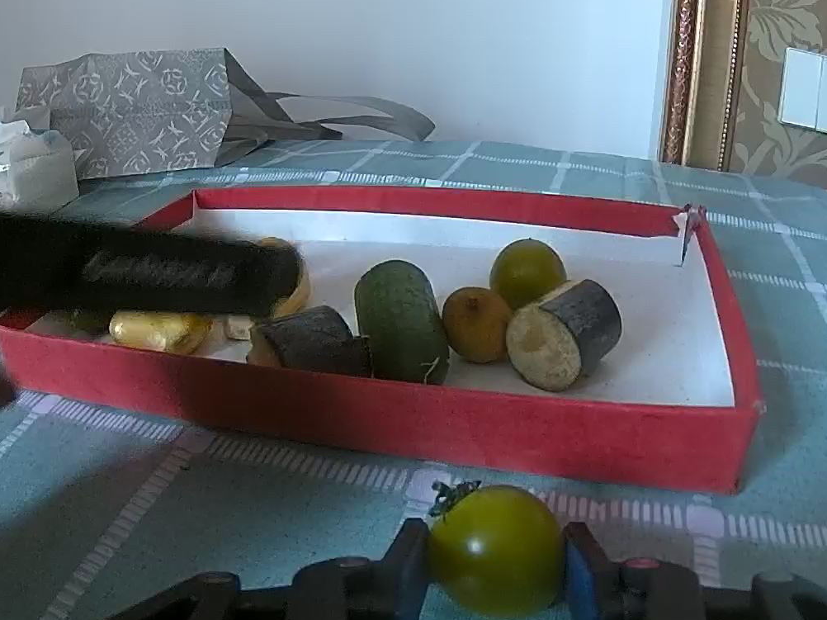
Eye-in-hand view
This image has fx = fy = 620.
Prompt: how far is the brown fruit at <478, 316> from the grey bag at <143, 111> in real life
Give it in m.
Response: 0.486 m

Prompt: Hey, how wide's the brown fruit at <478, 316>, in m?
Response: 0.025 m

Prompt: camera to the grey bag distance pls
Give it in m.
Response: 0.490 m

